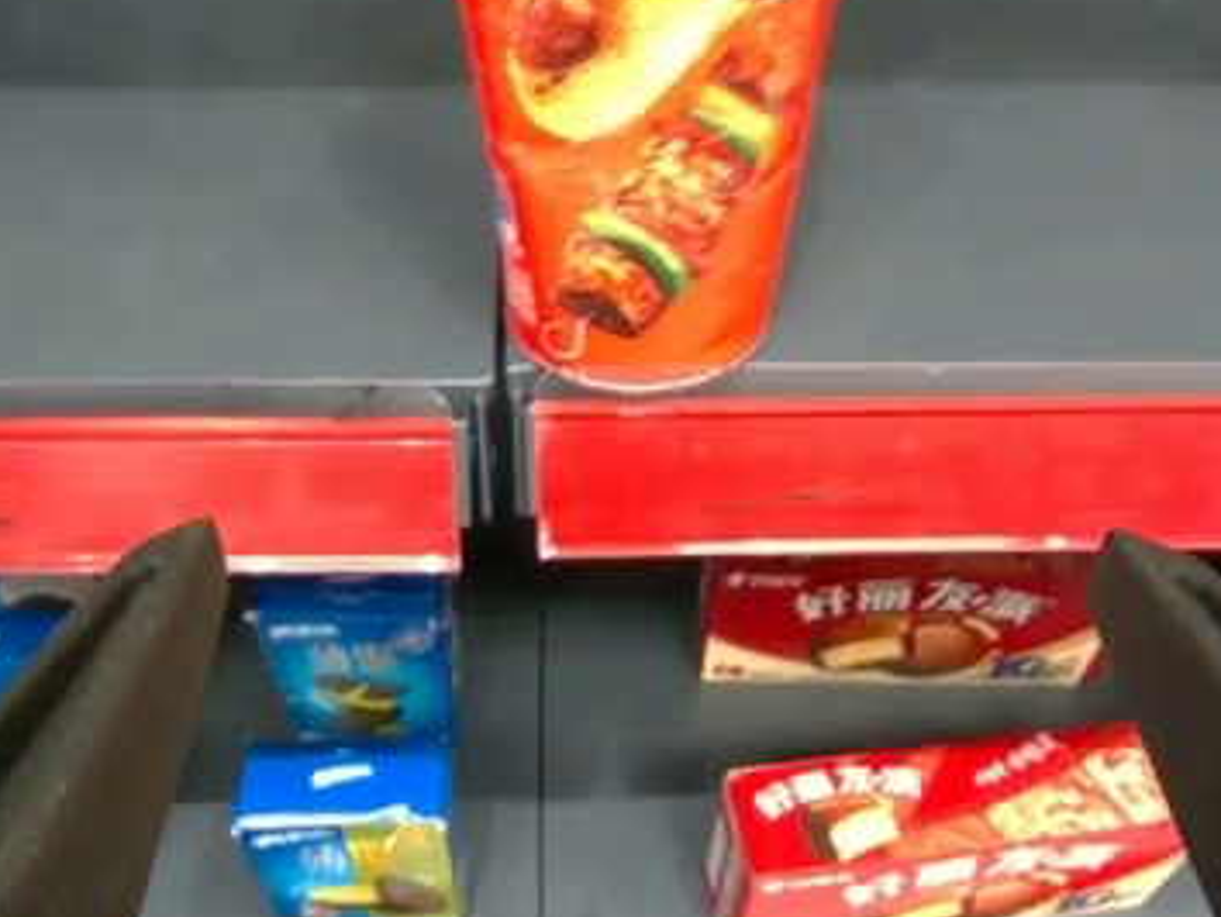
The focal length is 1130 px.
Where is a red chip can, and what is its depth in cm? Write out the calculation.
Location: (643, 167)
Edge pixels: (498, 184), (801, 184)
Apparent size = 801 − 498 = 303 px
Real size ≈ 6.6 cm
Depth = focal length × real size ÷ apparent size = 1130 × 6.6 ÷ 303 = 24.6 cm
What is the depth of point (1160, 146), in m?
0.327
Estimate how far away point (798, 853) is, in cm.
51.0
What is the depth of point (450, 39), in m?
0.376
